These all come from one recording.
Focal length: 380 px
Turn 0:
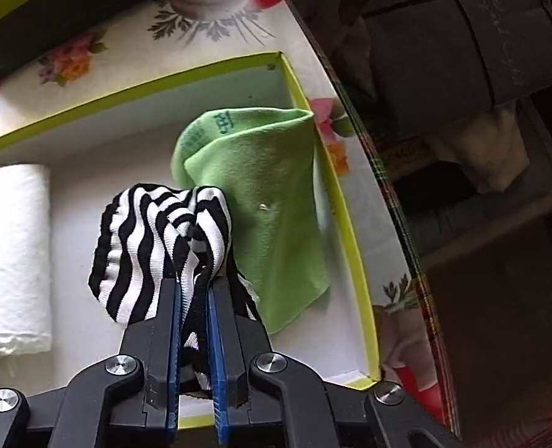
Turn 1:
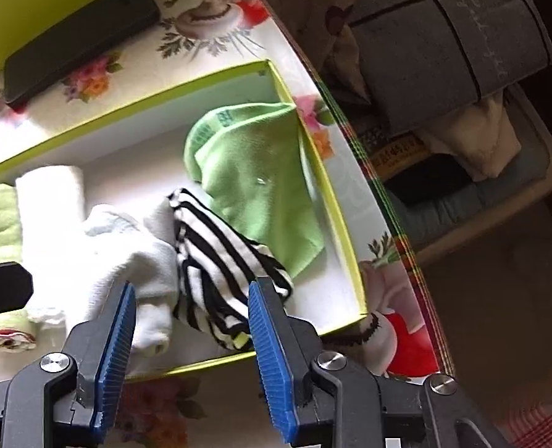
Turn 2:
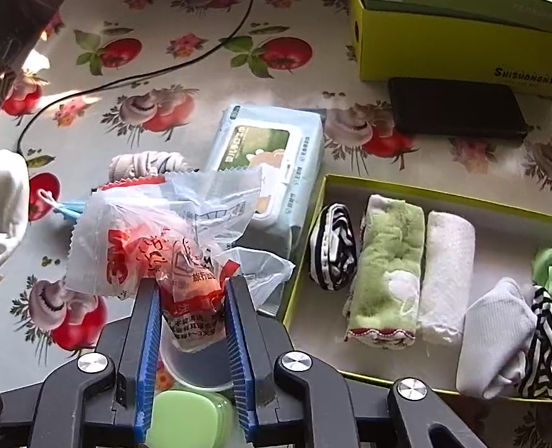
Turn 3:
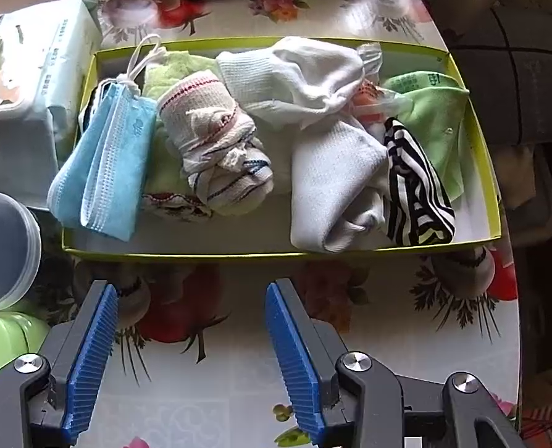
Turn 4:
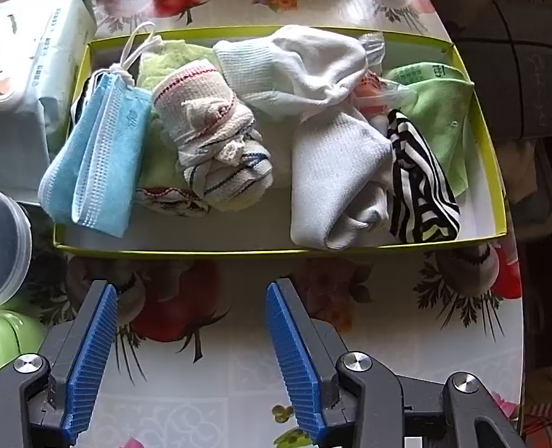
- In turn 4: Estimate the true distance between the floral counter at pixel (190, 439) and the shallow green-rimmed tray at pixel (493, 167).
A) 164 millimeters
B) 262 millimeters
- B)
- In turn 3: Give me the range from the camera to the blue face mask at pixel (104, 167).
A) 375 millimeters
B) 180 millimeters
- B)
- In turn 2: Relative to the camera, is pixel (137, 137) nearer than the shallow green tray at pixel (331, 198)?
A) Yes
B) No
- B)
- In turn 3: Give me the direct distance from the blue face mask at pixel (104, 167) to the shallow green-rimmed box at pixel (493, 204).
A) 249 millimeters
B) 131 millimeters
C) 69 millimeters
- A)
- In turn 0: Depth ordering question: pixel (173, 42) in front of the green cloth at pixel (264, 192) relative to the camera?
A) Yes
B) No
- B)
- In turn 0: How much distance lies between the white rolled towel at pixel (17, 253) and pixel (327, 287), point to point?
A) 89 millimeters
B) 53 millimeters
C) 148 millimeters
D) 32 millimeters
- C)
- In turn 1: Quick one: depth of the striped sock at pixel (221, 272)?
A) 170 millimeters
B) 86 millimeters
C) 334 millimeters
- A)
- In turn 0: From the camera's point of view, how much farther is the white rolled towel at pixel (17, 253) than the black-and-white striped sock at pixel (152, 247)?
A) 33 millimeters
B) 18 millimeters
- A)
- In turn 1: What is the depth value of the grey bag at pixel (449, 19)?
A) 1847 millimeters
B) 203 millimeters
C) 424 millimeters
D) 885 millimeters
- C)
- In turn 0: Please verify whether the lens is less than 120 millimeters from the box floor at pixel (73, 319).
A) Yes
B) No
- B)
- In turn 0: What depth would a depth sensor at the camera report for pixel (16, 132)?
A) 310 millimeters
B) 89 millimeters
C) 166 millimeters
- C)
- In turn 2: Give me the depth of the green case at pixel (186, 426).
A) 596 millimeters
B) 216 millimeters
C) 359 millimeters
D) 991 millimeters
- B)
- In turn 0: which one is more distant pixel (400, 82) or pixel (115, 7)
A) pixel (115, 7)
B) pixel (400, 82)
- B)
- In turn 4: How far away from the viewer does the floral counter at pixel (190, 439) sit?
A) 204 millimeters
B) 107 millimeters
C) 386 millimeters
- A)
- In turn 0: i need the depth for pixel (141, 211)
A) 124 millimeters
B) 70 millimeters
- A)
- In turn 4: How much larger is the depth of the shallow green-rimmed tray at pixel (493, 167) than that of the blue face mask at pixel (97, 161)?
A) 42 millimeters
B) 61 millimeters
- B)
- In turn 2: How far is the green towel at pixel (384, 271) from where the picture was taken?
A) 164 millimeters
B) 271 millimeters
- B)
